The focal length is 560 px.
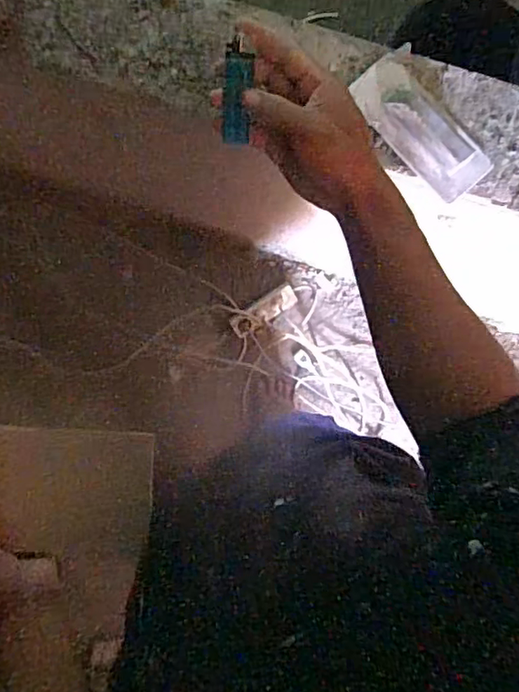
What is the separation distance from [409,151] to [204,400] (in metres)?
1.053

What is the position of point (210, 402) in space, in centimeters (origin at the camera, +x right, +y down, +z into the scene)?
(-13.5, 15.2, 152.9)

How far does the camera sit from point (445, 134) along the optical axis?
54.8 cm

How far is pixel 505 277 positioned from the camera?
1.480m

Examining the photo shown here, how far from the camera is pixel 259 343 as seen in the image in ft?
4.875

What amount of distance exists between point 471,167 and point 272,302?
0.893 m

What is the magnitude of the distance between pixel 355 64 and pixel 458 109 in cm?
12.4

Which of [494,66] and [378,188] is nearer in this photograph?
[378,188]

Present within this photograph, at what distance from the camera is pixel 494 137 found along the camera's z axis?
60.4 centimetres

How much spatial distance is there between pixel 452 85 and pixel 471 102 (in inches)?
1.14

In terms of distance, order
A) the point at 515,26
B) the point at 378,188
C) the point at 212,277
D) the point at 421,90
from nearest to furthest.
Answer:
1. the point at 378,188
2. the point at 421,90
3. the point at 515,26
4. the point at 212,277

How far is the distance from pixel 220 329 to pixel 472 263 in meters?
0.710

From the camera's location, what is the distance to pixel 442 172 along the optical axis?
0.595m

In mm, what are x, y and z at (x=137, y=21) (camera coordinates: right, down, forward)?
(-137, -365, 607)

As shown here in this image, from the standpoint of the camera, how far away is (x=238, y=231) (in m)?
1.455

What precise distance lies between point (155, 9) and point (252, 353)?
979 mm

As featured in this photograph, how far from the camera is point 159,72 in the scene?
60.6cm

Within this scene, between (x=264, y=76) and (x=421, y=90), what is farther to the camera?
(x=421, y=90)

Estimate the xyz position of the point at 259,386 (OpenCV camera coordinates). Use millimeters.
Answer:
(1, 109, 1509)

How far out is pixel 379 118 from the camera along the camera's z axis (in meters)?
0.595

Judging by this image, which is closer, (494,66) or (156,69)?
(156,69)

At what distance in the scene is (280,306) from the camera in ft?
4.788

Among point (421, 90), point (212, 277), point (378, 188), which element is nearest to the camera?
point (378, 188)
